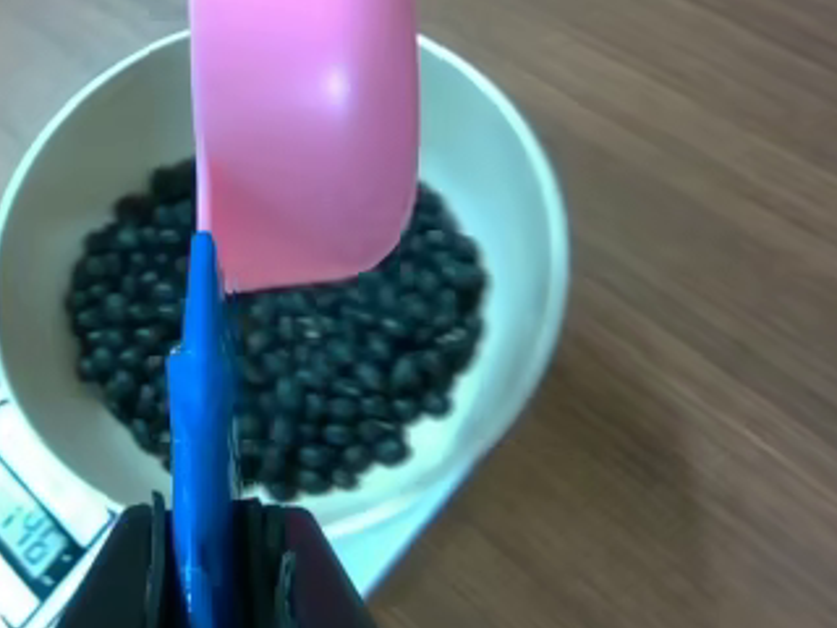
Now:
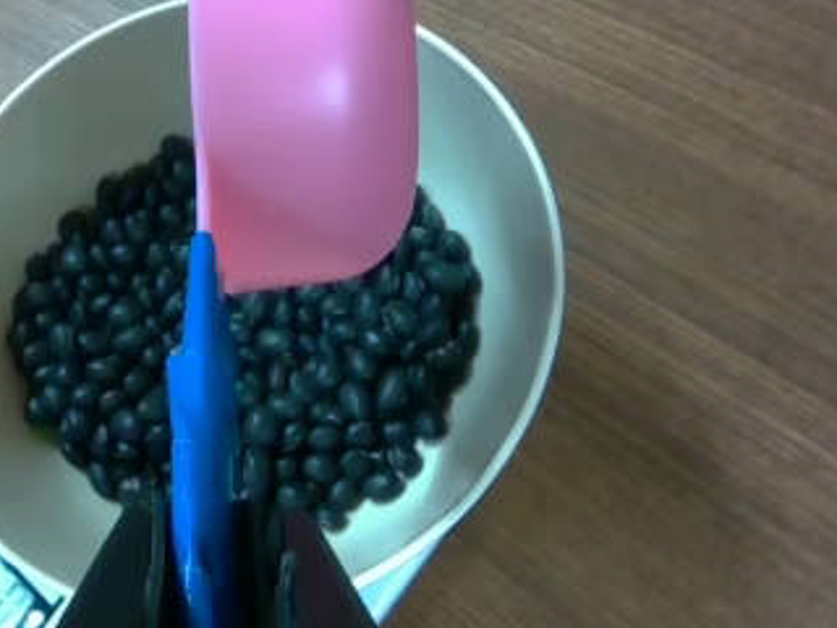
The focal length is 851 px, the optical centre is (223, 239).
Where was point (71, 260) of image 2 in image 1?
[125, 238]
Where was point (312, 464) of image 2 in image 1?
[331, 430]
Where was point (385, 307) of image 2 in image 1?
[403, 297]
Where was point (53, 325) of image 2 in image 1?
[107, 295]
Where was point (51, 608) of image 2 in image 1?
[80, 553]
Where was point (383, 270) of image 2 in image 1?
[402, 266]
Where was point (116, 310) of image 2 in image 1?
[161, 285]
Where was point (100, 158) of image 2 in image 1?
[156, 151]
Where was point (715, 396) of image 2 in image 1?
[685, 399]
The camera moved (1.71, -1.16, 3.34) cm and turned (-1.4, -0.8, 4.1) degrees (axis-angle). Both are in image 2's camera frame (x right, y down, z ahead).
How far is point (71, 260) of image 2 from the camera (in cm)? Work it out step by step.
Same point in image 1: (125, 238)
Lens distortion: small
Without the rotation = (125, 238) rotated by (1.4, 0.8, -4.1) degrees = (136, 224)
Shift in x = 136 − 71 = 65 px
Pixels from centre = 136 − 223 = -87 px
Depth = (focal length × move right − pixels from centre × move ahead) / shift = (851 × 1.71 − (-87) × 3.34) / 65 = (1455.21 − (-290.58)) / 65 = 1745.79 / 65 = 26.9 cm
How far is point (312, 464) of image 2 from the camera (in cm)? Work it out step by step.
Same point in image 1: (331, 430)
Lens distortion: small
Without the rotation = (331, 430) rotated by (1.4, 0.8, -4.1) degrees = (355, 400)
Shift in y = 400 − 464 = -64 px
Pixels from centre = 400 − 239 = 161 px
Depth = (focal length × move down − pixels from centre × move ahead) / shift = (851 × (-1.16) − 161 × 3.34) / (-64) = (-987.16 − 537.74) / (-64) = -1524.9 / (-64) = 23.8 cm
